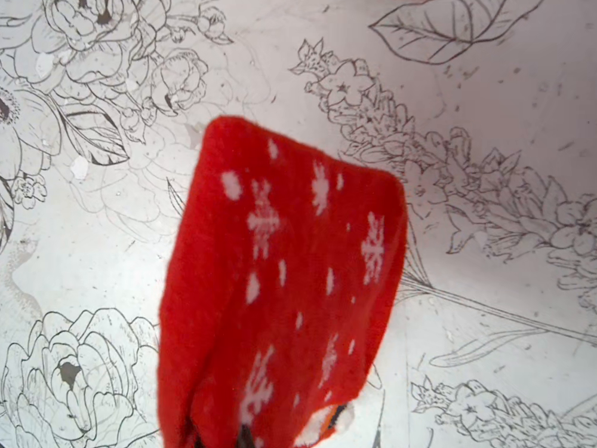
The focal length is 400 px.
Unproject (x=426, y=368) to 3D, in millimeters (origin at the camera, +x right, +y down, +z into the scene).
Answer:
(55, 60, 196)

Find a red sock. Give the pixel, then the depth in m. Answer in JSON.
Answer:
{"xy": [280, 274], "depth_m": 0.089}

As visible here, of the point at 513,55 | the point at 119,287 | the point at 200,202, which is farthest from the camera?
the point at 119,287

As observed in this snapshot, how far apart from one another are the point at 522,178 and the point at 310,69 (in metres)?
0.10

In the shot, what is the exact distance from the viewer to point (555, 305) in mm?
189

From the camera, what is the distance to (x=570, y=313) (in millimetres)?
189

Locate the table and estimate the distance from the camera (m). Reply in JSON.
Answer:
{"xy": [528, 367], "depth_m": 0.193}

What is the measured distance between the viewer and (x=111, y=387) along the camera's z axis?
0.22 meters

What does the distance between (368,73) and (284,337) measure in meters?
0.13

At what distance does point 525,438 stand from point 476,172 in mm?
109

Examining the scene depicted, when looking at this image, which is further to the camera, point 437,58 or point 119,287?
point 119,287

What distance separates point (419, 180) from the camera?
188 mm

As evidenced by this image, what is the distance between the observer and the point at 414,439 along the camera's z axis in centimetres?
20.1

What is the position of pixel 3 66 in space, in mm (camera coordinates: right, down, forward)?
(-168, -85, 202)

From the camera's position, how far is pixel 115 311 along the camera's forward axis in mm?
211

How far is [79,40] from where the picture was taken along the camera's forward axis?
0.644ft

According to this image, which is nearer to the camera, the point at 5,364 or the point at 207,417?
the point at 207,417

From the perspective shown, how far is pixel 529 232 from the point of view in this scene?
18.7cm

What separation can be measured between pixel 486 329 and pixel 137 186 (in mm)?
175
